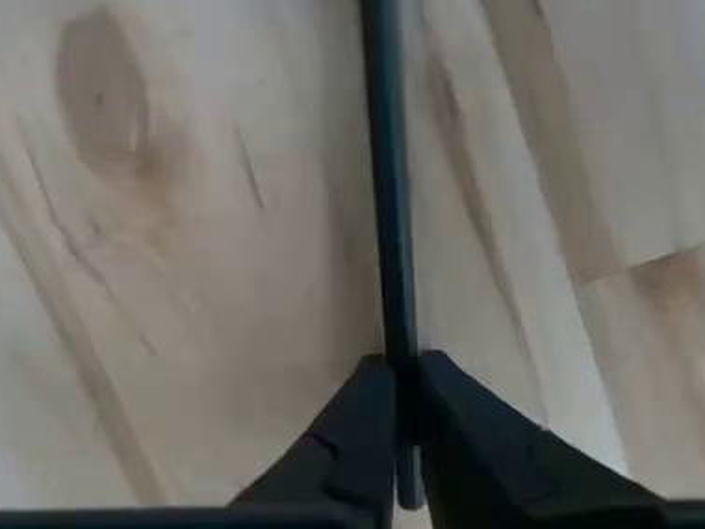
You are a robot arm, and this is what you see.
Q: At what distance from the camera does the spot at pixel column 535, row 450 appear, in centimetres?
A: Maybe 6.9 centimetres.
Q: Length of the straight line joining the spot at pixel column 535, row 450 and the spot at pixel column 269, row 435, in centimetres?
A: About 4.3 centimetres.
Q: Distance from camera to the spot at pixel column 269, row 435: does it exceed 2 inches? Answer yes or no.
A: yes
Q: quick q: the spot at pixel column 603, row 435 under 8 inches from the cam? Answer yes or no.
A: yes
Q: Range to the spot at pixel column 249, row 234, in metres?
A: Somewhere near 0.085 metres.
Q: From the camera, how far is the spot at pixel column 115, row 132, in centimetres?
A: That's 8.7 centimetres.
